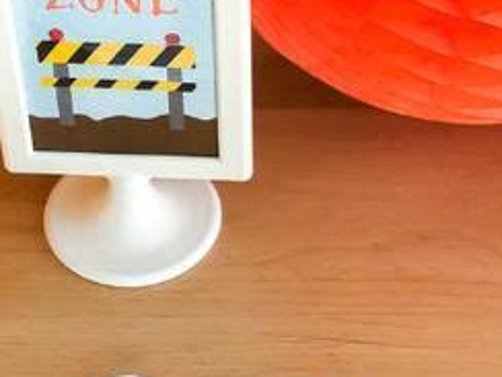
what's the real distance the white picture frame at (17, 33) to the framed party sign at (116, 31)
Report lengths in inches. 1.8 in
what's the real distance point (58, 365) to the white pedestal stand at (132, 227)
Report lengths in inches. 3.4 in
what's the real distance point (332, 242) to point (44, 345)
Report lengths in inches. 6.5 in
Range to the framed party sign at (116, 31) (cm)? 109.3 cm
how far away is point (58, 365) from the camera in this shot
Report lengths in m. 1.189 m
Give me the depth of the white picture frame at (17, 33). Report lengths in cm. 109.1 cm
